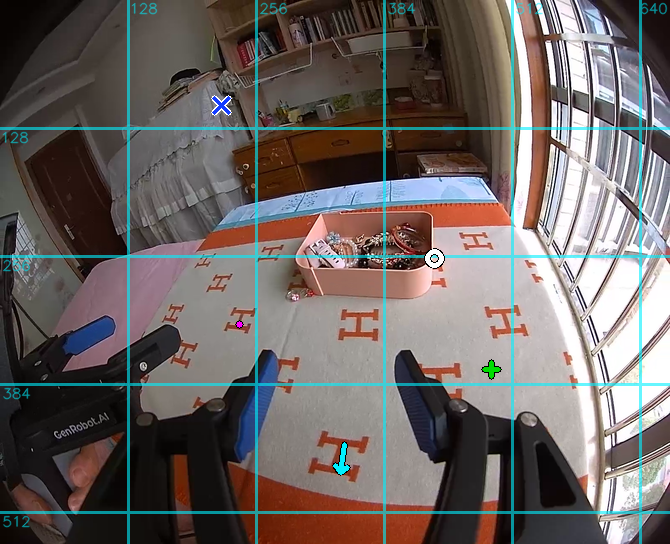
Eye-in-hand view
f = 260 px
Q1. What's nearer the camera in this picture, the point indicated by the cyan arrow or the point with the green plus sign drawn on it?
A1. point indicated by the cyan arrow

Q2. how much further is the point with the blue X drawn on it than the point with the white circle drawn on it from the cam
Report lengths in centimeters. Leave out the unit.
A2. 75.5

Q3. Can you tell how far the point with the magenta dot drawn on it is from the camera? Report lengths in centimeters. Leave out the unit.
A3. 34.3

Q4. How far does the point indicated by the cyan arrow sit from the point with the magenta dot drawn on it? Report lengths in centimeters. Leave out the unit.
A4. 24.0

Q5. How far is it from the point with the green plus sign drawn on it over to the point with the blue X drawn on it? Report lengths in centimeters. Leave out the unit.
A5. 166.0

